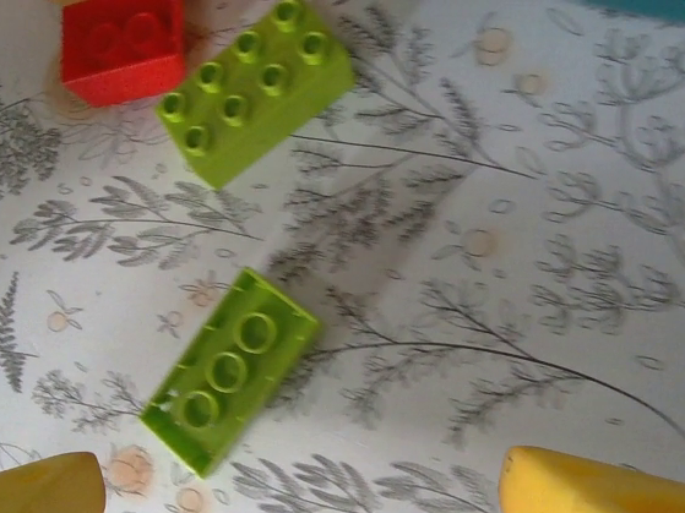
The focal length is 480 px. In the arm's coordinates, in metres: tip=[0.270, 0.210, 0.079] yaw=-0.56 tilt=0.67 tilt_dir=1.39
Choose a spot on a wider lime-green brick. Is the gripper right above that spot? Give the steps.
Wider lime-green brick: at (256, 88)
Spot straight below the gripper: (356, 435)
Gap right in the image ≈ -0.025 m
Gap up in the image ≈ 0.113 m
Image right, in the arm's axes = (cos(yaw), sin(yaw)) = (cos(-0.56), sin(-0.56)) = (0.847, -0.531)
Image up, in the arm's axes = (-sin(yaw), cos(yaw)) = (0.531, 0.847)
Move = gap right × image right + gap up × image up = -0.025 × (0.847, -0.531) + 0.113 × (0.531, 0.847) = (0.039, 0.109) m
New position = tip + move = (0.270, 0.210) + (0.039, 0.109) = (0.309, 0.319) m
Length of the move = √(0.039² + 0.109²) = 0.116 m
Lined up (within 0.02 m)? 0.116 ≥ 0.02, so no
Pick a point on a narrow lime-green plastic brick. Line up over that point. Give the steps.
Narrow lime-green plastic brick: at (229, 367)
Spot straight below the gripper: (356, 435)
Gap right in the image ≈ -0.040 m
Gap up in the image ≈ 0.022 m
Image right, in the arm's axes = (cos(yaw), sin(yaw)) = (cos(-0.56), sin(-0.56)) = (0.847, -0.531)
Image up, in the arm's axes = (-sin(yaw), cos(yaw)) = (0.531, 0.847)
Move = gap right × image right + gap up × image up = -0.040 × (0.847, -0.531) + 0.022 × (0.531, 0.847) = (-0.022, 0.040) m
New position = tip + move = (0.270, 0.210) + (-0.022, 0.040) = (0.248, 0.250) m
Length of the move = √((-0.022)² + 0.040²) = 0.046 m
Lined up before the move (within 0.02 m)? 0.046 ≥ 0.02, so no
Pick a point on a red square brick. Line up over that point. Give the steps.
Red square brick: at (124, 43)
Spot straight below the gripper: (356, 435)
Gap right in the image ≈ -0.075 m
Gap up in the image ≈ 0.138 m
Image right, in the arm's axes = (cos(yaw), sin(yaw)) = (cos(-0.56), sin(-0.56)) = (0.847, -0.531)
Image up, in the arm's axes = (-sin(yaw), cos(yaw)) = (0.531, 0.847)
Move = gap right × image right + gap up × image up = -0.075 × (0.847, -0.531) + 0.138 × (0.531, 0.847) = (0.010, 0.157) m
New position = tip + move = (0.270, 0.210) + (0.010, 0.157) = (0.280, 0.367) m
Length of the move = √(0.010² + 0.157²) = 0.157 m
Lined up before the move (within 0.02 m)? 0.157 ≥ 0.02, so no
